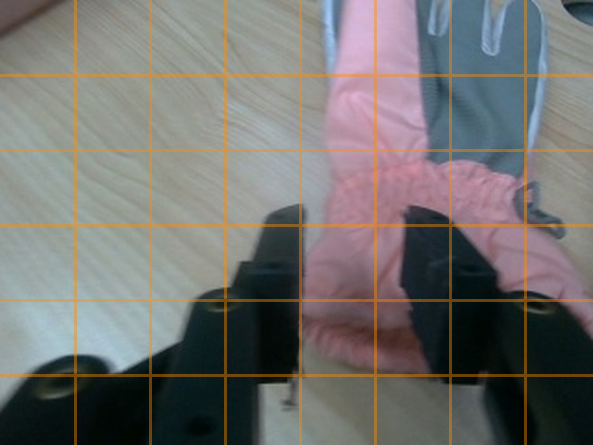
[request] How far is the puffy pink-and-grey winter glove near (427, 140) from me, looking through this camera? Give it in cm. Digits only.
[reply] 15.4
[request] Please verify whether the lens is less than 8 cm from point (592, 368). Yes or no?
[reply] Yes.
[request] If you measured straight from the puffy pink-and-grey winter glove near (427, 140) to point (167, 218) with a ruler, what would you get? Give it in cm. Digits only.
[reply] 12.3
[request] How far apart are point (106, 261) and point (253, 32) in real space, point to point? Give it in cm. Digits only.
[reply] 16.0
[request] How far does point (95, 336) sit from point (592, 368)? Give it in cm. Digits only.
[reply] 17.5
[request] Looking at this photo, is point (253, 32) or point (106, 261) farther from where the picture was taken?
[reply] point (253, 32)
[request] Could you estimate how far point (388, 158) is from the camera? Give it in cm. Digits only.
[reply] 15.1
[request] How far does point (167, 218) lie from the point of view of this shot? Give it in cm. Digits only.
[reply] 19.5
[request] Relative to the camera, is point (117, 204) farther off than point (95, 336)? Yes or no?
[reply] Yes.
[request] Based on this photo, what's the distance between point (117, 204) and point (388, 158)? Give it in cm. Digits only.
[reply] 13.3
